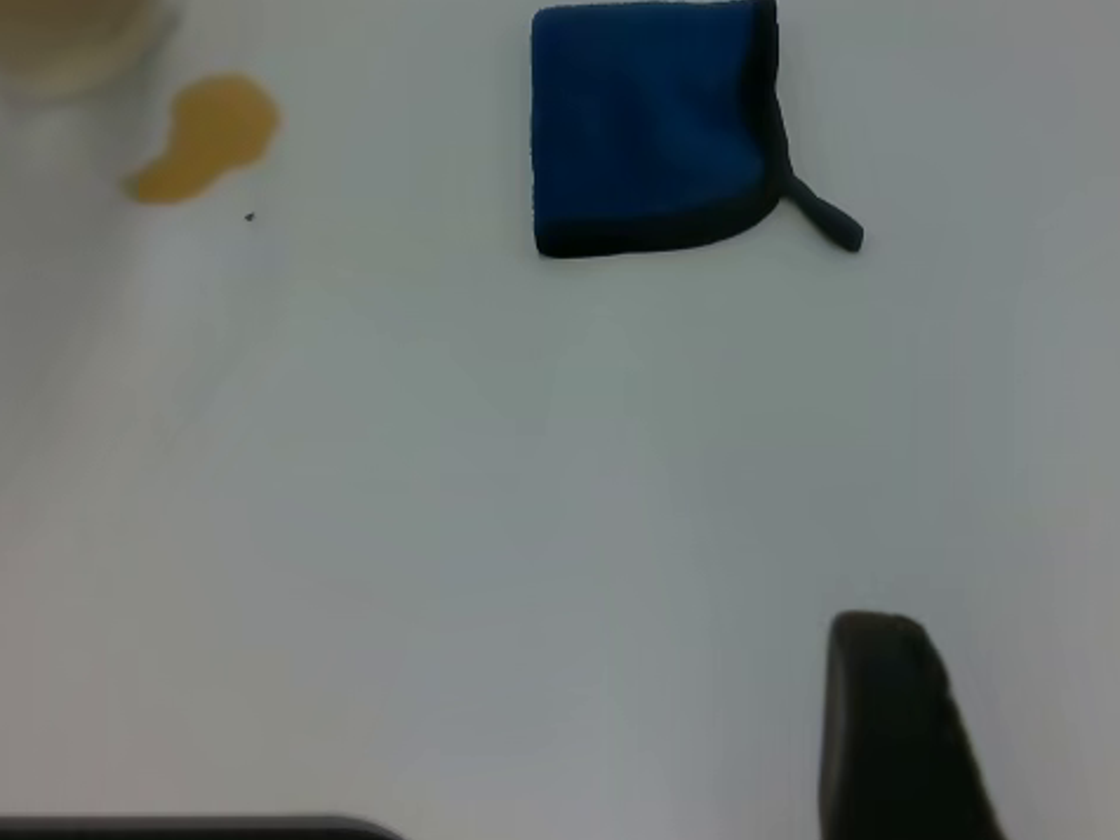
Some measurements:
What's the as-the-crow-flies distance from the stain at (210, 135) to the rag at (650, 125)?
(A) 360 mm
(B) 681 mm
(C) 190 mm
(C)
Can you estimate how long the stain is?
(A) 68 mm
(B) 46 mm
(A)
